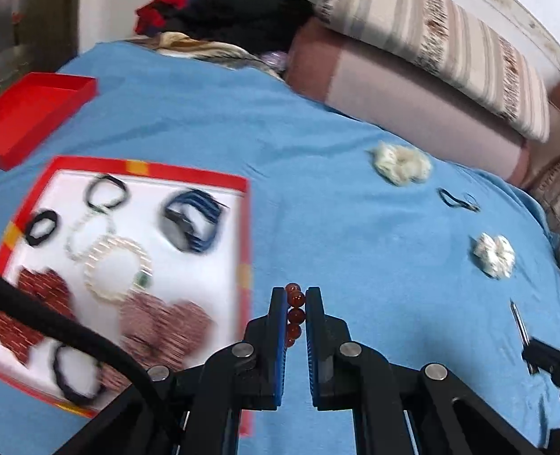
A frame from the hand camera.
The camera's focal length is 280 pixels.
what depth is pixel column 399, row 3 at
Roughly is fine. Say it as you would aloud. Sixteen inches
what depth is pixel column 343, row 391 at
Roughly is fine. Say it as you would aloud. Three inches
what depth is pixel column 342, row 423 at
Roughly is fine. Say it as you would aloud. Eight inches
